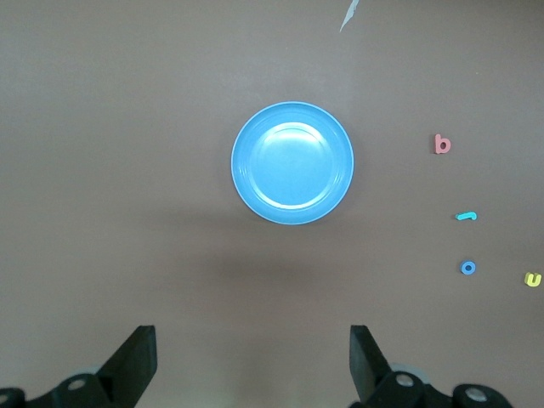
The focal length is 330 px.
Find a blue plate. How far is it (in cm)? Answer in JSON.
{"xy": [291, 163], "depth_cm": 54.7}
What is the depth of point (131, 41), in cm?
51.5
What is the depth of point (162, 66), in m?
0.523
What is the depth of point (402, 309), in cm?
59.8
